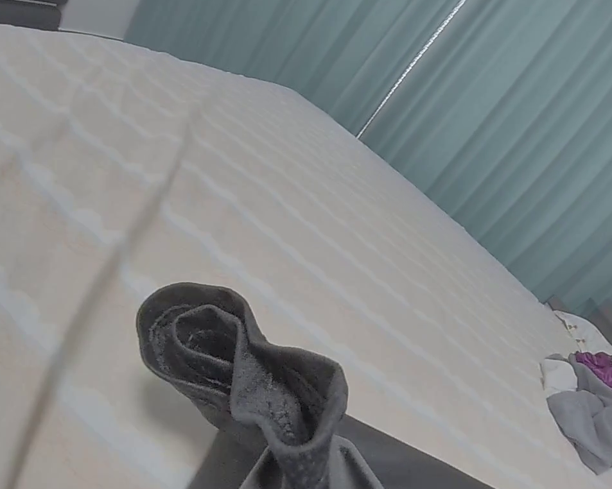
If I'm looking through this camera, how far away is the point at (445, 36)? Roughly is fine.
1296 mm.

In the actual world, the point at (416, 352) is how far from the point at (345, 310)? Roughly is fine.
94 mm.

What depth does the camera see the point at (113, 363) at? Roughly is fine.
147 mm.

Compare the point at (272, 31) with the point at (108, 122): which one is closer to the camera?
The point at (108, 122).

Say the depth of the point at (416, 352). Roughly is fine.
321 mm.

In this picture, how far from the camera is the point at (108, 98)? Roughly is fine.
350 mm.

